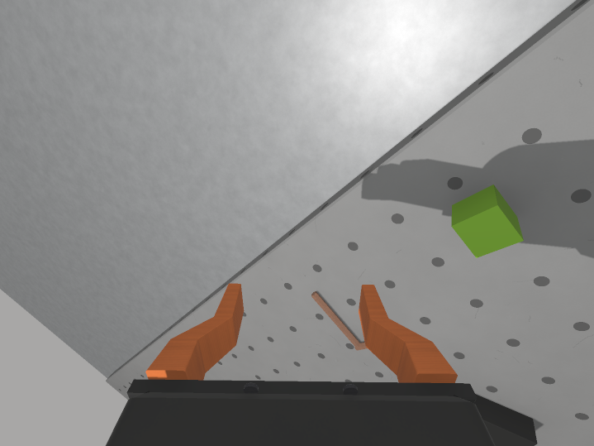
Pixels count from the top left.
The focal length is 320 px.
- which farther the cube at (x=486, y=222) vs the hex key at (x=338, y=322): the hex key
- depth of the spot at (x=268, y=242): 152 cm
- lens-to-spot at (x=579, y=429) distance: 30 cm
- the spot at (x=178, y=50) depth: 118 cm
- the spot at (x=66, y=163) z-depth: 183 cm
